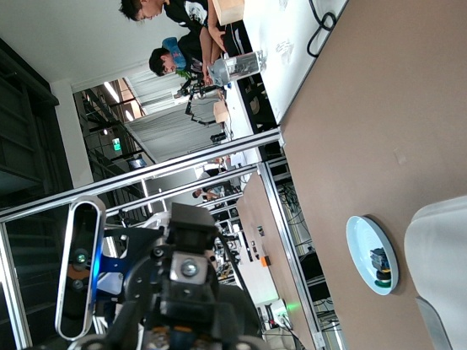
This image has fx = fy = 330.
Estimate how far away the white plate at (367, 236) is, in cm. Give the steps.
Real span ~ 17.3 cm
Edges: (353, 216), (391, 290)
Span in the image = sqrt((391 - 353)**2 + (290 - 216)**2) = 83 px
Depth = focal length * real span / span in the image = 330 * 17.3 / 83 = 68.8 cm
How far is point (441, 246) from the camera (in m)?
0.262
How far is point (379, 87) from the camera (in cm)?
54.6
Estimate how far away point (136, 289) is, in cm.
25.1
